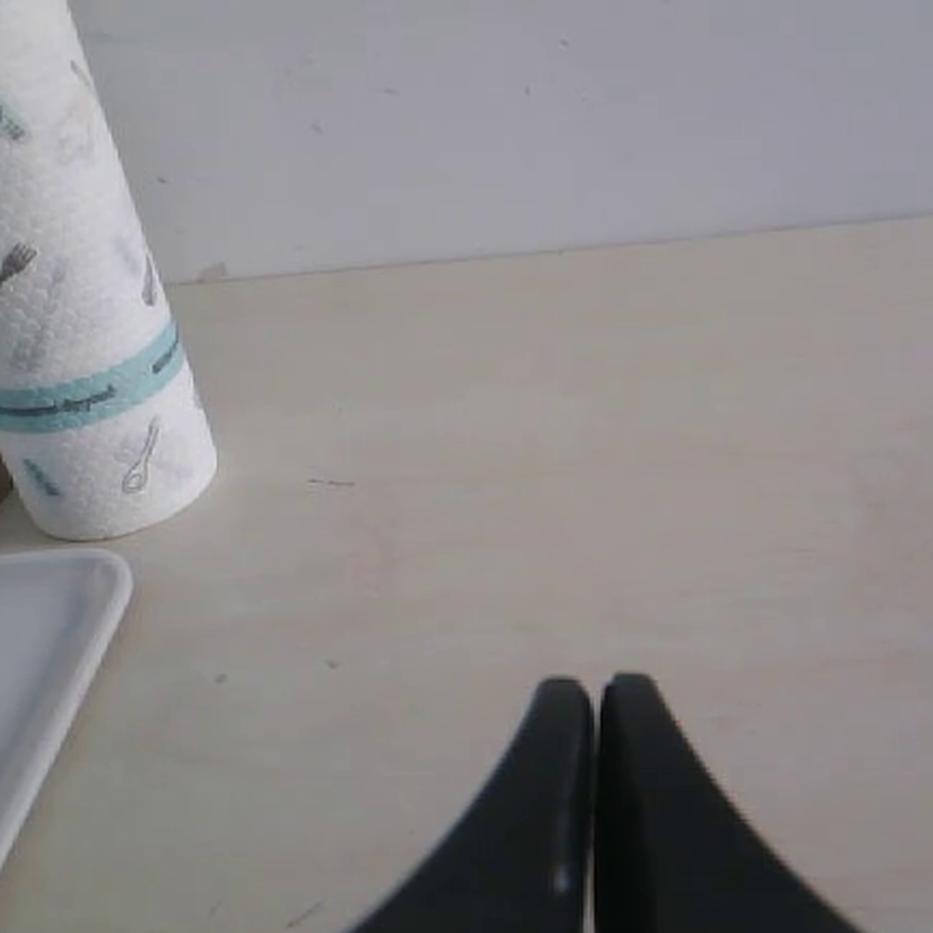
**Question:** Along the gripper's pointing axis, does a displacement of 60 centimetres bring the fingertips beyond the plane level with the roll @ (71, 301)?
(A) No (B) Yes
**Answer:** B

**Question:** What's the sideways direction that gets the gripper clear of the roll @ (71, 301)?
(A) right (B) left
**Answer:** A

